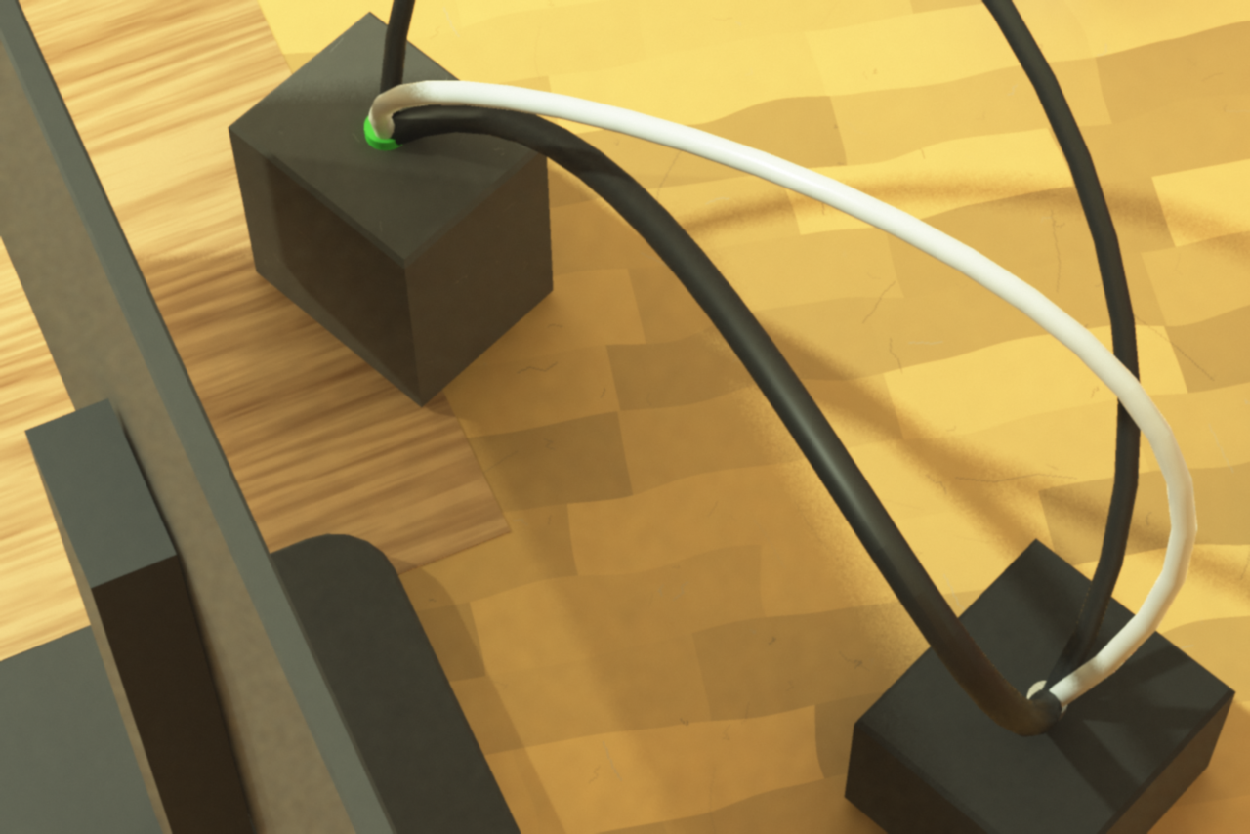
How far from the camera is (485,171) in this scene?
1133mm

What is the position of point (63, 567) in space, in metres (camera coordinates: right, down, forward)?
(-0.211, 0.057, 1.165)

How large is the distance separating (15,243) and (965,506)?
36.8 centimetres

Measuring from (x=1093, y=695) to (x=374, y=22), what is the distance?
0.368 m

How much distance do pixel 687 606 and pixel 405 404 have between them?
0.139 metres

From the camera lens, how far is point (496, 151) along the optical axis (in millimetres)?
1138

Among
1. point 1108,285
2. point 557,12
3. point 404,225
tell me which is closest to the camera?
point 1108,285

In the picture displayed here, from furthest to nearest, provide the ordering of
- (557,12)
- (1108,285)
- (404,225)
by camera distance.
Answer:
1. (557,12)
2. (404,225)
3. (1108,285)

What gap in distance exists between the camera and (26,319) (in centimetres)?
122.2

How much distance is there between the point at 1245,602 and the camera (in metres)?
1.155

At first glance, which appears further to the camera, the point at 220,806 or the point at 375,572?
the point at 375,572

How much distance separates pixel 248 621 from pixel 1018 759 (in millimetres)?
404

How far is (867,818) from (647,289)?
0.785ft

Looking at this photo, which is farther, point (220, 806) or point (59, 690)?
point (59, 690)

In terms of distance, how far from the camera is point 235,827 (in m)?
1.007

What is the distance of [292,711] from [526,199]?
0.484m

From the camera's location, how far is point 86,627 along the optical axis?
114.2 centimetres

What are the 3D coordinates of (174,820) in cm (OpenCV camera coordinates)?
(-14.3, 12.8, 98.4)

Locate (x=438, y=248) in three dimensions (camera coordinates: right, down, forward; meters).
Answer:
(-0.067, -0.061, 1.125)

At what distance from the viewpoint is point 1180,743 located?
105.4 centimetres

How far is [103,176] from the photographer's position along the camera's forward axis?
1257 mm

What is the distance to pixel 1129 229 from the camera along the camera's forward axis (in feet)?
4.072
